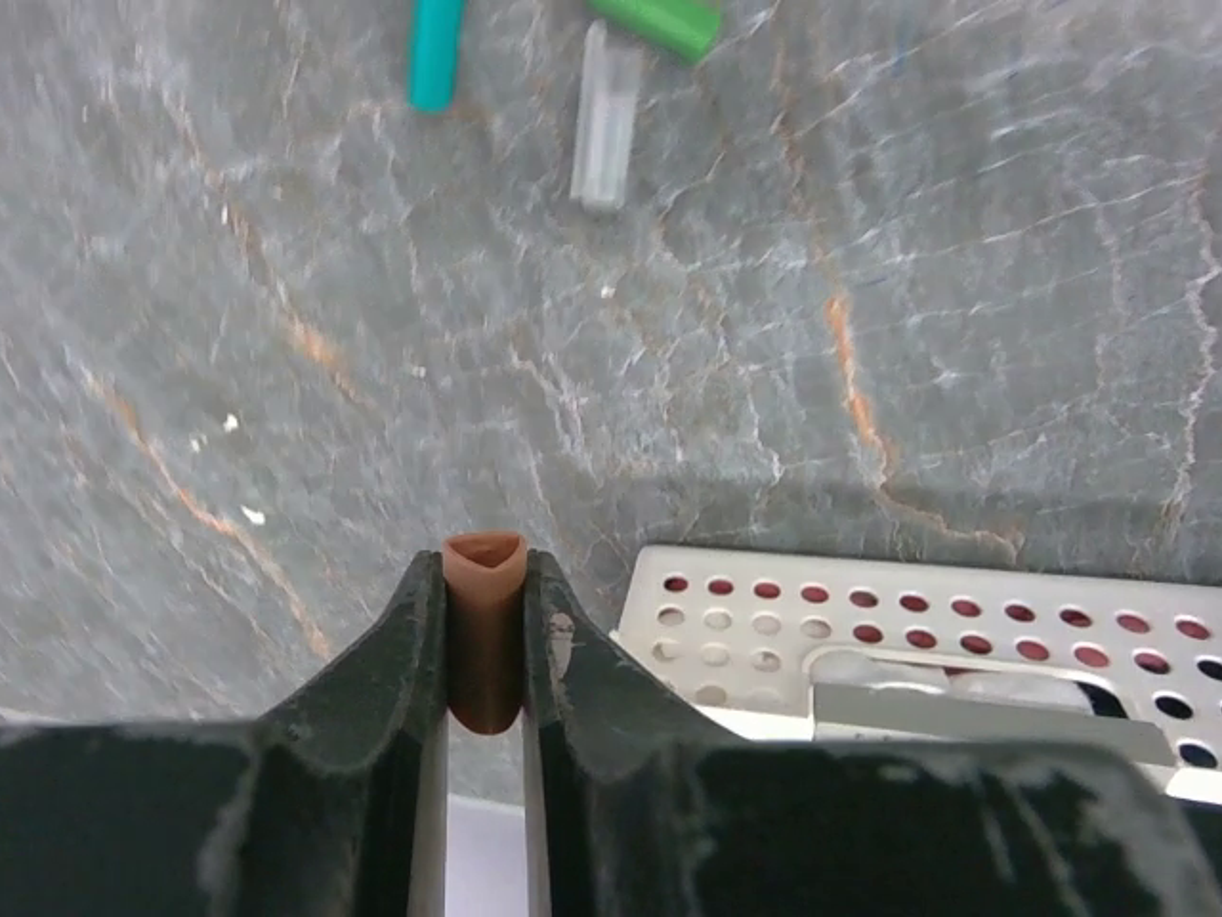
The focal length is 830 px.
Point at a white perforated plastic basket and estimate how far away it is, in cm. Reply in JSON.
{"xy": [737, 616], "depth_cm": 25.9}
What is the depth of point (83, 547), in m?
0.393
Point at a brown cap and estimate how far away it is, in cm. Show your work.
Location: (484, 554)
Opposite edges: (484, 532), (484, 732)
Apparent size = 732 − 532 = 200 px
Actual size ≈ 3.1 cm
Depth = focal length × actual size ÷ apparent size = 830 × 3.1 ÷ 200 = 12.9 cm
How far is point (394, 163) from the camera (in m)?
0.239
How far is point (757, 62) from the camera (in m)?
0.200
